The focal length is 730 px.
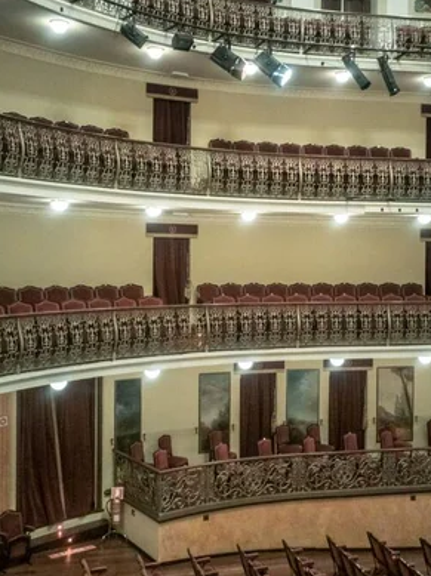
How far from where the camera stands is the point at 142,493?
13.4m

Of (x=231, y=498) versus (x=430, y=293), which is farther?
(x=430, y=293)

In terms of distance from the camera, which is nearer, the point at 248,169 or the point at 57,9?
the point at 57,9

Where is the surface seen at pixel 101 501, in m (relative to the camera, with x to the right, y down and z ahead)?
(-2.23, 4.18, 14.58)

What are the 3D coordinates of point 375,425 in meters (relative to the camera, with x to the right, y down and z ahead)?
(3.65, 3.14, 16.61)

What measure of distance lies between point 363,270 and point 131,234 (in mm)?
5553

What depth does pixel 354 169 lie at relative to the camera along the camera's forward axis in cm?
1504

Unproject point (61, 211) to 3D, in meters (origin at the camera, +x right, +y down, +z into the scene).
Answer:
(-3.01, -1.51, 14.42)

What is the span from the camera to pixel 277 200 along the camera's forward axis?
14372mm

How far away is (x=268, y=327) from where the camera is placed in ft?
47.2

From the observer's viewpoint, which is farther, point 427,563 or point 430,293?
point 430,293

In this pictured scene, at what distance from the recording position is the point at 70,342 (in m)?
11.9

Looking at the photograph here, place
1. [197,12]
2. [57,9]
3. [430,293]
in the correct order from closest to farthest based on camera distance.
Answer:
[57,9] → [197,12] → [430,293]

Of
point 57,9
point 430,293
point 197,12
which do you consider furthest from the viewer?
point 430,293

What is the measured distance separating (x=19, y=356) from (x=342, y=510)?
22.3 ft

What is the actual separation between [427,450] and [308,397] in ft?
9.96

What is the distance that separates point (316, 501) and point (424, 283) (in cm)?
609

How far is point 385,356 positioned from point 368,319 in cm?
83

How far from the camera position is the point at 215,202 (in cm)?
1396

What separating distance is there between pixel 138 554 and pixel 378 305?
21.7ft

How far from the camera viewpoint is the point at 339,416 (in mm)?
16341

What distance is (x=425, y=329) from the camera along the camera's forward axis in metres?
15.0

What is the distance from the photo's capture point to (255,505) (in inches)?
528
